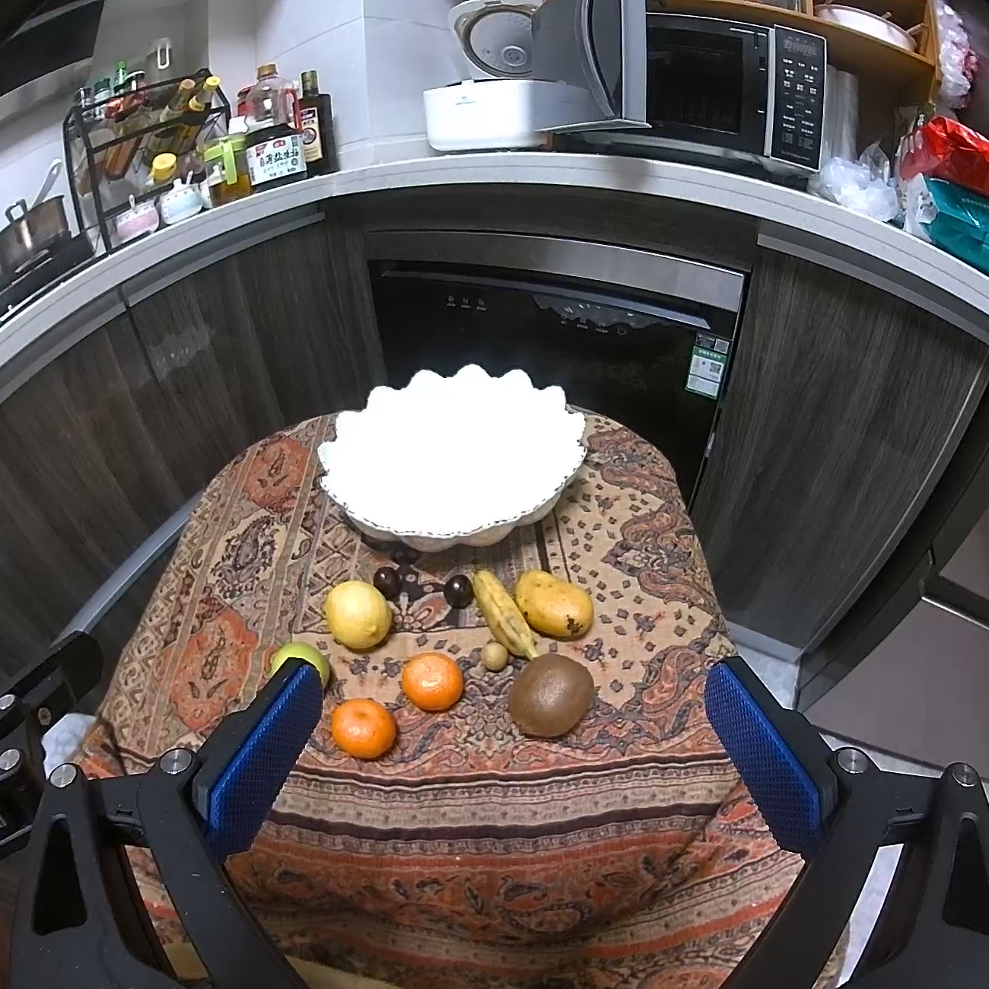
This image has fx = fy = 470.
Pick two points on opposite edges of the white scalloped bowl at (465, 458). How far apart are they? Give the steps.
True size ≈ 27.5 cm
Opposite edges: (324, 471), (583, 445)
Size in pixels = √((583 - 324)² + (471 - 445)²) = 260 px
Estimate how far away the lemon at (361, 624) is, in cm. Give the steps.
True size ≈ 5.9 cm
Opposite edges: (344, 582), (371, 648)
Size in pixels = √((371 - 344)² + (648 - 582)²) = 71 px
Depth = focal length × true size / size in pixels = 470 × 5.9 / 71 = 39.1 cm
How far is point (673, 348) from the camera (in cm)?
55.4
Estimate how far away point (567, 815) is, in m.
0.285
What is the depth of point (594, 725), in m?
0.335
